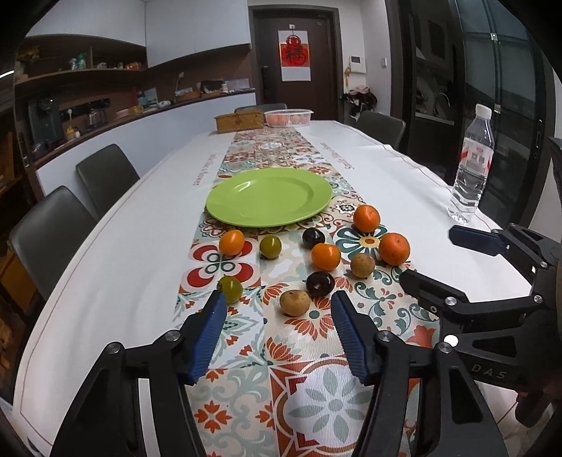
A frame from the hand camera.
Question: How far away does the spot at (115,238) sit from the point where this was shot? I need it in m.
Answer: Roughly 0.330 m.

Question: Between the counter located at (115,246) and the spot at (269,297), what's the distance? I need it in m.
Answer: 0.306 m or so.

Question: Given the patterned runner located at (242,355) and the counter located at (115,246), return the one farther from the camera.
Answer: It's the counter.

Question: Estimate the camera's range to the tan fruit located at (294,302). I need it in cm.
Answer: 18.7 cm, roughly.

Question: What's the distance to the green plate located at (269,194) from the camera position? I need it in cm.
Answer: 38.7 cm.

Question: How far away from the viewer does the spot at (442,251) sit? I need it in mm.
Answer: The spot at (442,251) sits about 247 mm away.

